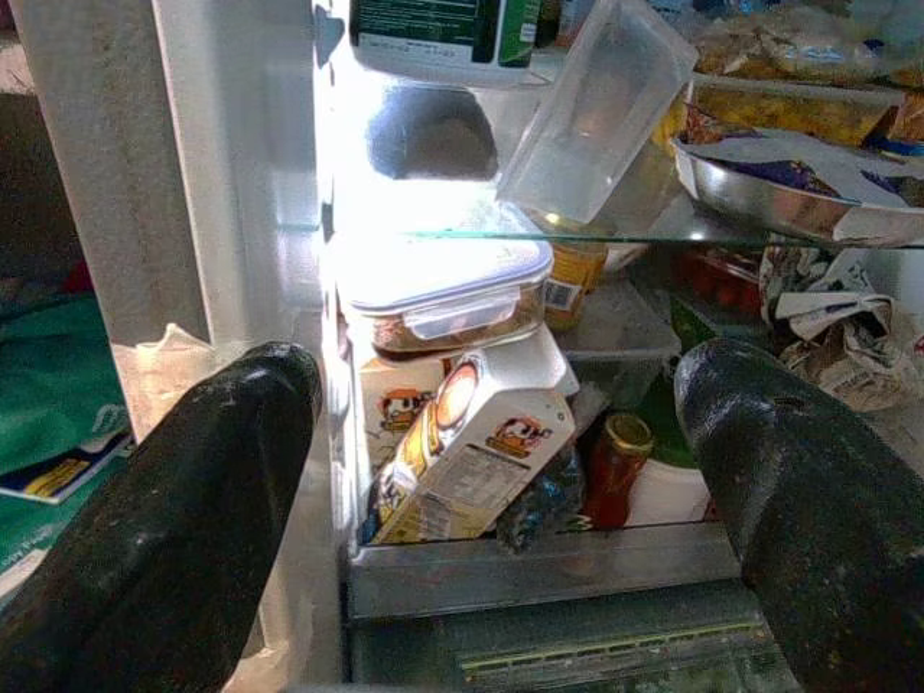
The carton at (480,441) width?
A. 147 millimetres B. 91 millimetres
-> B. 91 millimetres
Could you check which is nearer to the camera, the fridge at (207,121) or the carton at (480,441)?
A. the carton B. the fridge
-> B. the fridge
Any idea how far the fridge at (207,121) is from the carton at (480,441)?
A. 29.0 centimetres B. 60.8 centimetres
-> A. 29.0 centimetres
